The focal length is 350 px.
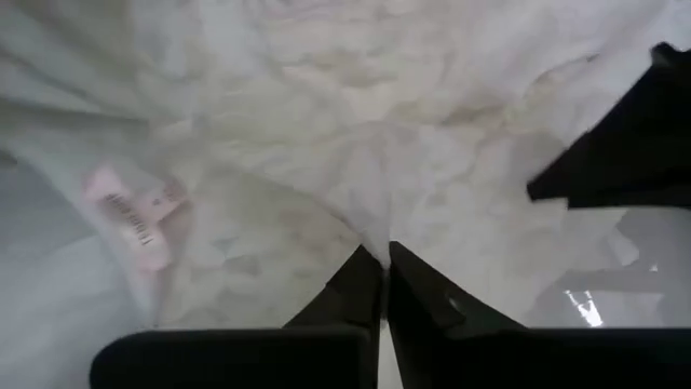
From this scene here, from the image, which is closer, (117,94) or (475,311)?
(475,311)

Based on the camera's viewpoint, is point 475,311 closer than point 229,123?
Yes

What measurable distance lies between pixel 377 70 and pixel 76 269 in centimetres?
17.0

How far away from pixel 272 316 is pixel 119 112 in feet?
0.37

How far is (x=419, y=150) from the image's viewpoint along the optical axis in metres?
0.21

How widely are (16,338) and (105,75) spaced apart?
10.5 centimetres

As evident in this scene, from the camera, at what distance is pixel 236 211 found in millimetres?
167

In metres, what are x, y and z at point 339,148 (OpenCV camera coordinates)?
(-0.005, -0.027, 0.191)

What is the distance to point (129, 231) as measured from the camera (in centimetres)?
14.0

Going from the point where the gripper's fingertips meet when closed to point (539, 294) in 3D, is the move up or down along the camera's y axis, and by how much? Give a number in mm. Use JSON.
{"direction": "down", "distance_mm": 50}

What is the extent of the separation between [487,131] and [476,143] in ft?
0.05

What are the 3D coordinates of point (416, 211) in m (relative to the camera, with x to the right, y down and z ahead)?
(0.040, 0.007, 0.205)

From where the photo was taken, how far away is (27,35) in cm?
13.3

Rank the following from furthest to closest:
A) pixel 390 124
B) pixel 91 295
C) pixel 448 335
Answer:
pixel 390 124
pixel 91 295
pixel 448 335

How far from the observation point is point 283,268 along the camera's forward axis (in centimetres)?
17.0

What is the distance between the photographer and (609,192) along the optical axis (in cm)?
15.9

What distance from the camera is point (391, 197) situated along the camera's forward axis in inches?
7.79

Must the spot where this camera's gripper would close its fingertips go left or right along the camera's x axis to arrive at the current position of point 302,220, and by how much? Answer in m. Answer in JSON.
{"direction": "left", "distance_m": 0.034}

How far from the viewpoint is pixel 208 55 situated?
0.16 m

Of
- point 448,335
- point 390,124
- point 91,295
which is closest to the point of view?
point 448,335

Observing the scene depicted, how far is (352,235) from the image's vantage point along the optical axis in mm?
192

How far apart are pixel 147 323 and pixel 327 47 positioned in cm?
15.4

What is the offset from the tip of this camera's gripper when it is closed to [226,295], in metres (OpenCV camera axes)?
(-0.065, 0.024, 0.046)

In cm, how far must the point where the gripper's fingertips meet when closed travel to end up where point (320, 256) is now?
7.5

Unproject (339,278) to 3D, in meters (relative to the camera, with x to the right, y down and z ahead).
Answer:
(-0.002, 0.018, 0.079)

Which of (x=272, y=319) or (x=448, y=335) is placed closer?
(x=448, y=335)

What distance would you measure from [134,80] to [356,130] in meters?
0.11
